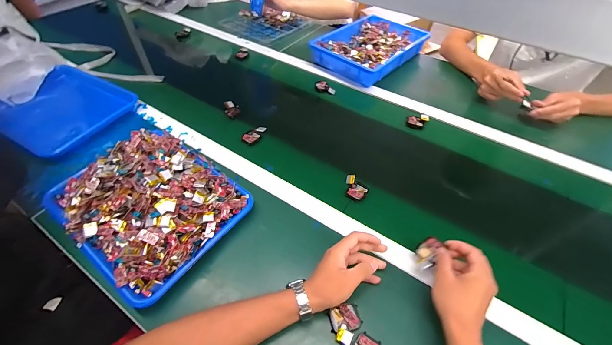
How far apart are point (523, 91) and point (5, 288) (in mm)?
1170

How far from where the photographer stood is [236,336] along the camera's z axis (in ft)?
1.146

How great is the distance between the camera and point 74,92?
31.66 inches

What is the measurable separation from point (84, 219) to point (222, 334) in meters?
0.310

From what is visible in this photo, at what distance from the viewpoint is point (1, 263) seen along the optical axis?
0.483 m

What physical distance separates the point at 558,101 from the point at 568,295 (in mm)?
443

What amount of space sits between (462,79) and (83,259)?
42.42 inches

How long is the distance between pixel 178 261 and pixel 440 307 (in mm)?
397

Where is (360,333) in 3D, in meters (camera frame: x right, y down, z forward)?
(0.079, 0.234, 0.398)

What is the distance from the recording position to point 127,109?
0.681 m

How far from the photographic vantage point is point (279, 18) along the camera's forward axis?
1043 millimetres

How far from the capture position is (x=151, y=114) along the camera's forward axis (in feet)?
2.264

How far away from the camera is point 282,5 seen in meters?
0.919

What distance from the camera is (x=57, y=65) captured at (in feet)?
2.519

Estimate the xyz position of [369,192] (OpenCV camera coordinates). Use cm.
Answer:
(12.8, 4.1, 55.0)

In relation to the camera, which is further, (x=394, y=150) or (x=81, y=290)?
(x=394, y=150)

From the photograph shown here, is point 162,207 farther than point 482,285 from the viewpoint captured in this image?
Yes

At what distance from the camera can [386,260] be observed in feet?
1.531

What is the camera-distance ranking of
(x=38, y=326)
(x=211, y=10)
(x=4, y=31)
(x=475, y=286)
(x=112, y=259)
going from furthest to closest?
(x=211, y=10), (x=4, y=31), (x=38, y=326), (x=112, y=259), (x=475, y=286)

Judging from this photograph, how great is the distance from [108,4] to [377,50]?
1.146 meters

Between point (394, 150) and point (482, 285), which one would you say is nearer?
point (482, 285)

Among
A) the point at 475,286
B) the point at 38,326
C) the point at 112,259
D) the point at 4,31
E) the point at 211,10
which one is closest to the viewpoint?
the point at 475,286

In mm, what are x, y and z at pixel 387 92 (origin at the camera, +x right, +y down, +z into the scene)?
(236, -230, 790)
